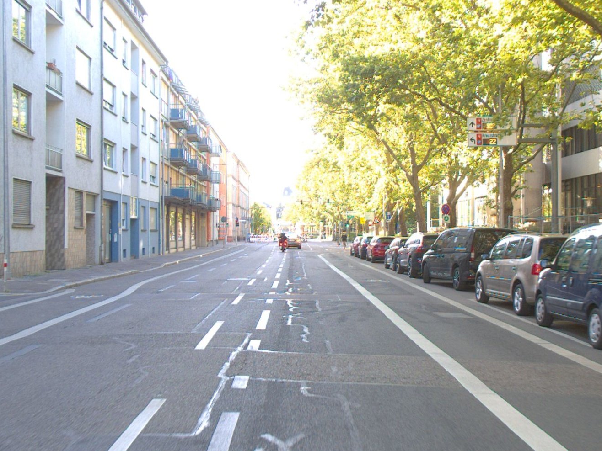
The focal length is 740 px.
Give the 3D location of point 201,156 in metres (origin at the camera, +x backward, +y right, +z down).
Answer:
(-73.82, -9.88, -6.61)

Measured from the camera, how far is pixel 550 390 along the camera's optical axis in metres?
7.26

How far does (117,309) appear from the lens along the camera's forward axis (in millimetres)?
14568

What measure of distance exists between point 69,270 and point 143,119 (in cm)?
1838

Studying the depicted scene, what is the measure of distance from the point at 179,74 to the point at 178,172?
7226mm

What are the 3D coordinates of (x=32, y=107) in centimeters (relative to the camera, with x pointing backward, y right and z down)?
(-2556, -924, -387)

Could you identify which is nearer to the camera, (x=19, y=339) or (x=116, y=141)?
(x=19, y=339)

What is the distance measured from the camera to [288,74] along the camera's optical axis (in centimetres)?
5249

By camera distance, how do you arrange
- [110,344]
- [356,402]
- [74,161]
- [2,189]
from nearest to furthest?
1. [356,402]
2. [110,344]
3. [2,189]
4. [74,161]

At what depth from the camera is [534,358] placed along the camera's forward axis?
9163mm

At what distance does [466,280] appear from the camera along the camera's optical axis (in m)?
21.3

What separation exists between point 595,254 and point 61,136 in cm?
2330

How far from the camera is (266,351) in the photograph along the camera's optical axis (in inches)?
372

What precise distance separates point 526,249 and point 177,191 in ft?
135

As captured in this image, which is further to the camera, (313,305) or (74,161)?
(74,161)

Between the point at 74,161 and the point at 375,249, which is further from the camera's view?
the point at 375,249

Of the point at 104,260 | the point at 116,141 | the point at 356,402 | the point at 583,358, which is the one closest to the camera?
the point at 356,402

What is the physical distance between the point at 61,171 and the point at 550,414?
1020 inches

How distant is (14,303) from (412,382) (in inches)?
445

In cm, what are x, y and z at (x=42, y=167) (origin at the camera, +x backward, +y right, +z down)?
(-2644, -917, -196)

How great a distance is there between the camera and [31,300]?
1687 cm

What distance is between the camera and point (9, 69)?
23417 mm

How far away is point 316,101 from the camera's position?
50856 mm
